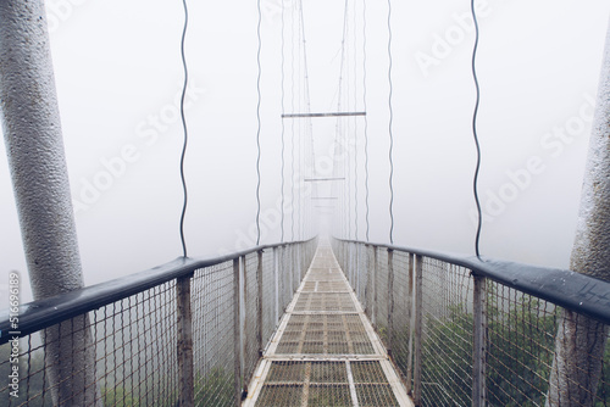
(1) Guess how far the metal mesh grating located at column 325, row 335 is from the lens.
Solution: 174.4 inches.
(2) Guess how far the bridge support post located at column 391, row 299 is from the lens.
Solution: 148.1 inches.
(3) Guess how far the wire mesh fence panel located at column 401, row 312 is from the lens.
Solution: 134.4 inches.
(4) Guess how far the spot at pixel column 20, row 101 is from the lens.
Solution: 68.6 inches.
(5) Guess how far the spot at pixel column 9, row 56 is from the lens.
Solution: 68.2 inches.
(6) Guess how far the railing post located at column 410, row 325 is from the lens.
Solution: 122.9 inches.
